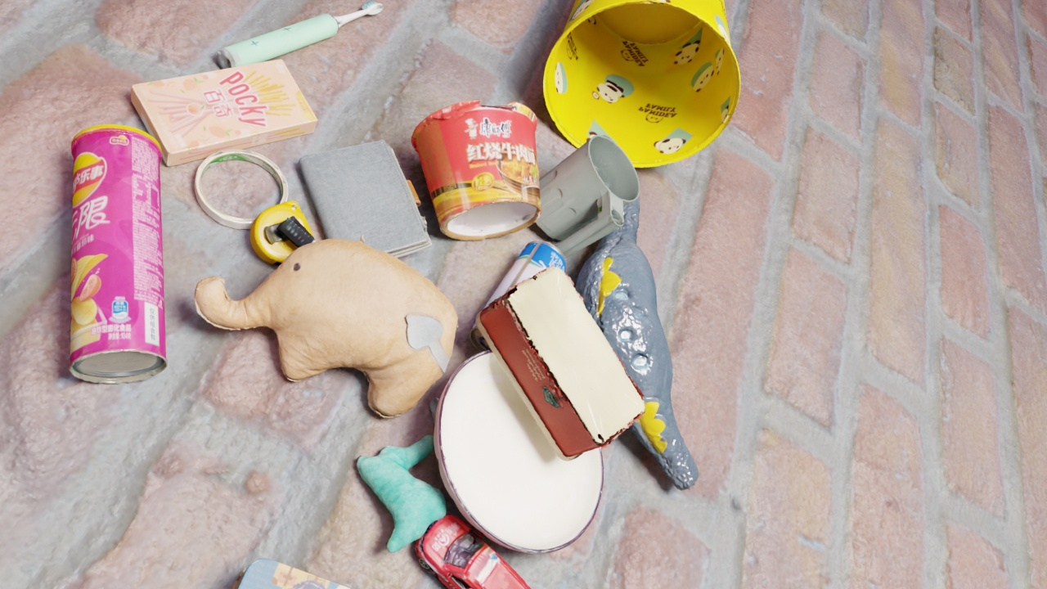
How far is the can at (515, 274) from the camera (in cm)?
78.9
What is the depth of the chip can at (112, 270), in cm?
62.7
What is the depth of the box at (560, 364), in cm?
70.7
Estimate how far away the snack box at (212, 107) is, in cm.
75.8
